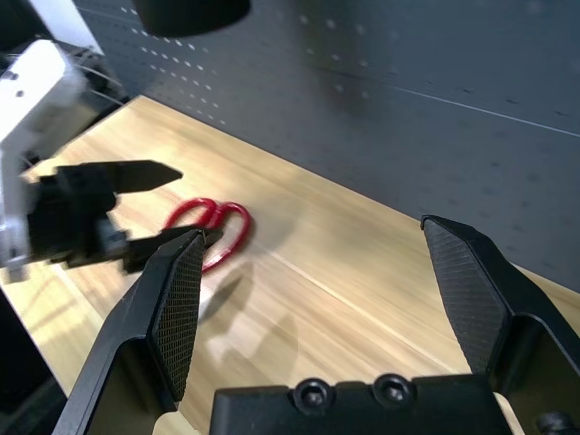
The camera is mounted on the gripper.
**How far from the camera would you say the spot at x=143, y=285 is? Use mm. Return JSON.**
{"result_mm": 95}

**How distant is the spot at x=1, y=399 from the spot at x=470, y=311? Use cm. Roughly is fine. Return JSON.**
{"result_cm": 114}

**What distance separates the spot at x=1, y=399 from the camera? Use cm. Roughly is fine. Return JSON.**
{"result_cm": 91}

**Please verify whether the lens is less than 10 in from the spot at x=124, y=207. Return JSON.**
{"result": false}

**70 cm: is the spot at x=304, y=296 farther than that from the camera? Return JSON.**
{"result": false}

